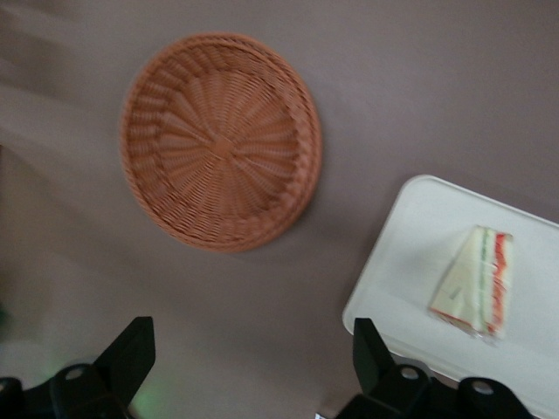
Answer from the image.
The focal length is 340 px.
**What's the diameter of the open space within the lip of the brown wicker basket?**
27.5 cm

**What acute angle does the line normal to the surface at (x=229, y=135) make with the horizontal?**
89°

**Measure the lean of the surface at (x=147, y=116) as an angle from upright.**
36°

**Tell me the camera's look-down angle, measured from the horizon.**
74°

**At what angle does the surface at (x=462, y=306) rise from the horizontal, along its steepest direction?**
74°

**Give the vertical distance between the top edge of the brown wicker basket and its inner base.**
5.1 cm

